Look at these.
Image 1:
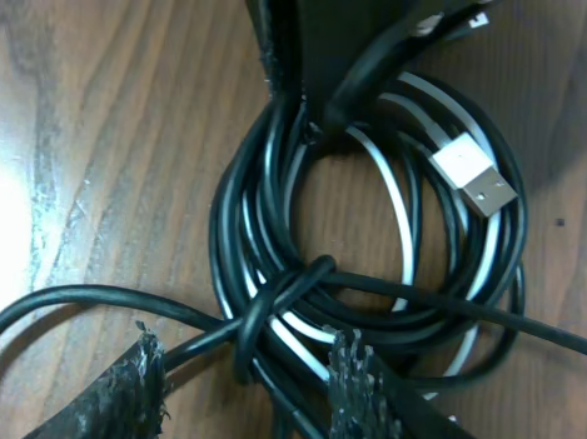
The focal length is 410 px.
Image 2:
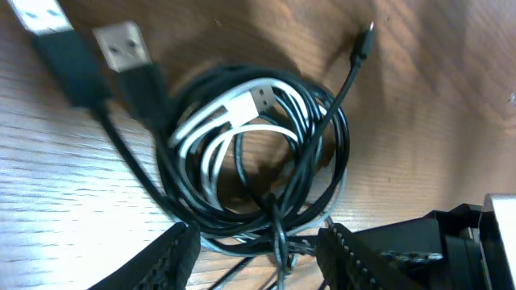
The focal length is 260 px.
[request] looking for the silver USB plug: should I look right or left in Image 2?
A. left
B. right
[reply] A.
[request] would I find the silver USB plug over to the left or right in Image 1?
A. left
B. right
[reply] B.
